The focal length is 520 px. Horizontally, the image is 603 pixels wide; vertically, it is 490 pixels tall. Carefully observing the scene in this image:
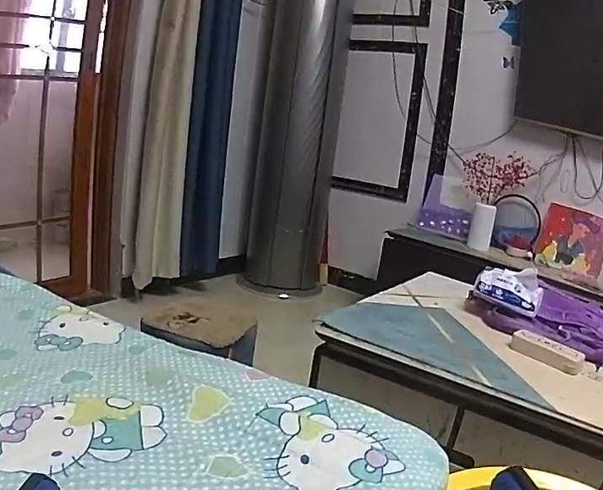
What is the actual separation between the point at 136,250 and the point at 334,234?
1.08m

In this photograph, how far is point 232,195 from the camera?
8.584 feet

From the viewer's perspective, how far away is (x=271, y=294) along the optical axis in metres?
2.56

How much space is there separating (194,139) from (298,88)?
0.57 m

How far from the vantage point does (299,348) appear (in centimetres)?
197.2

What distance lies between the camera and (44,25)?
1.83 metres

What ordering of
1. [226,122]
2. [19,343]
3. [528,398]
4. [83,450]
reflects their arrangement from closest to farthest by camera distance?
[83,450] → [19,343] → [528,398] → [226,122]

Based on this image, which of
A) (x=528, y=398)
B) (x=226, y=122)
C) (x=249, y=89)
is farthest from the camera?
(x=249, y=89)

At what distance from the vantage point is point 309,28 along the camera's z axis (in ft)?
7.78

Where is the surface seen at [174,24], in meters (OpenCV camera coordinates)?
(-0.500, -0.928, 1.984)

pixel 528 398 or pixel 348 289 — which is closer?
pixel 528 398

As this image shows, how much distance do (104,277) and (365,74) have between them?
5.357 feet

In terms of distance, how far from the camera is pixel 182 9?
1.98m

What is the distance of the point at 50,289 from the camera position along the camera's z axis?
6.762 feet

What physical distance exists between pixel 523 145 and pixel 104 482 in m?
2.33

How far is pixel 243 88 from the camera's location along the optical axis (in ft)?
8.34

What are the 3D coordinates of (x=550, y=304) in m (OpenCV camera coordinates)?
(0.602, 0.122, 1.156)

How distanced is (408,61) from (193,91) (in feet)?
3.53

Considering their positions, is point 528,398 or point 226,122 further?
point 226,122

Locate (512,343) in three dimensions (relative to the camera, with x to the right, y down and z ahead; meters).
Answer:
(0.445, 0.191, 1.020)

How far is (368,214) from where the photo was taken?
2.68 meters

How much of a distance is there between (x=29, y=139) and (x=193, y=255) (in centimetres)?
91.0

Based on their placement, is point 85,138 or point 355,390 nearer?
point 355,390
